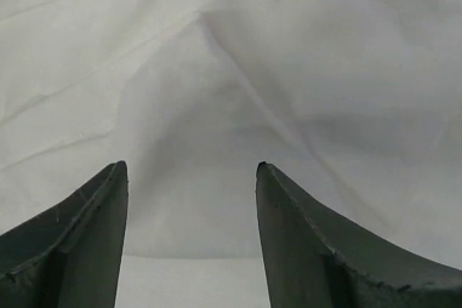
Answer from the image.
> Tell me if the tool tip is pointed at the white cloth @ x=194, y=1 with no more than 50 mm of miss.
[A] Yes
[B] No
[A]
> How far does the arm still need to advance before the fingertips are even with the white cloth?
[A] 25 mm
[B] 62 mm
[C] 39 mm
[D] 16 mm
[B]
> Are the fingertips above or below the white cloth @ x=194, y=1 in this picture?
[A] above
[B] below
[B]
